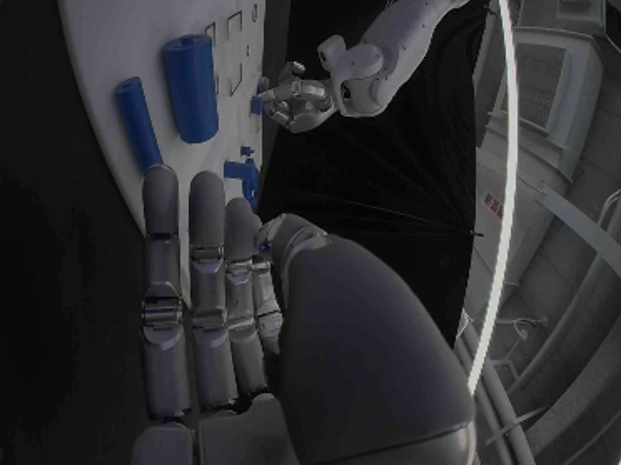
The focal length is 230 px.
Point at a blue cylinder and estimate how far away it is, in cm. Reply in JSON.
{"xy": [189, 59], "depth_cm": 10.7}
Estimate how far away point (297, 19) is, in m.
0.70
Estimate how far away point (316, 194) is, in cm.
98.1
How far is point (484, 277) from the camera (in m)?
2.19
